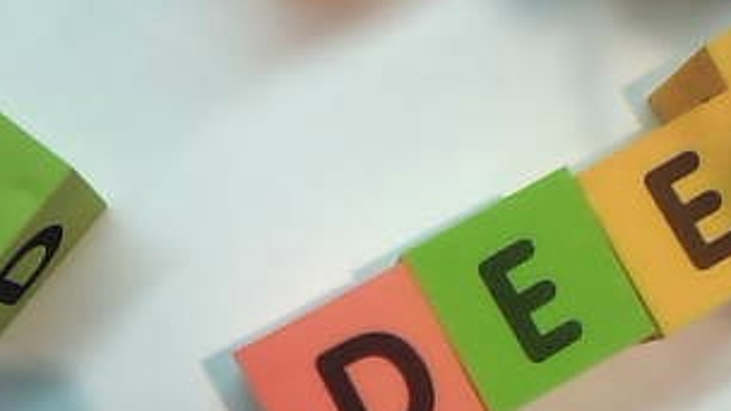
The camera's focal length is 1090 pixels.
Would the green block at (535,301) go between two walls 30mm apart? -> nope
